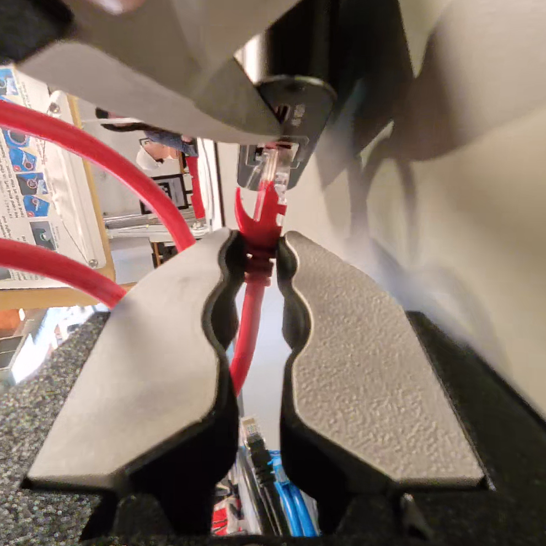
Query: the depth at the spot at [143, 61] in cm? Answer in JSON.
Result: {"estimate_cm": 6.2}
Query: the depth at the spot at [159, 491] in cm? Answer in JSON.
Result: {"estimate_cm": 6.6}
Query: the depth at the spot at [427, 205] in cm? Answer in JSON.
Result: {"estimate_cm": 10.0}
